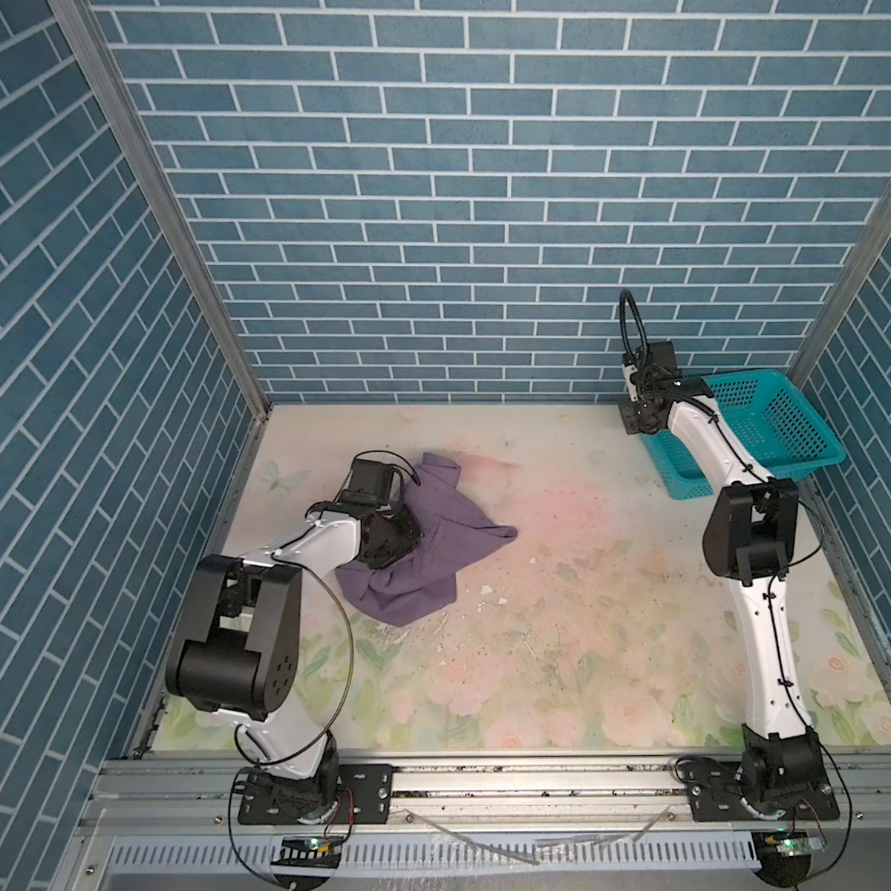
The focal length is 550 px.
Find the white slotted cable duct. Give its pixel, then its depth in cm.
(552, 854), 71.5 cm
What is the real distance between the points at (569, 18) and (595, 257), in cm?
35.4
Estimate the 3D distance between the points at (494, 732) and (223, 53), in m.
1.036
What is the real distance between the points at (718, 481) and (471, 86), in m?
0.649
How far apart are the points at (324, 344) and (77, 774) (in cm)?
80.2
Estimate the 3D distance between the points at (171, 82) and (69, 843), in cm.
104.6
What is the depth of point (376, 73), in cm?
77.0
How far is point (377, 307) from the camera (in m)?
1.074
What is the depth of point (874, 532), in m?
0.973
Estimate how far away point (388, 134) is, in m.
0.830
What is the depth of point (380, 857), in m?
0.709
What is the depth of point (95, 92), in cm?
76.1
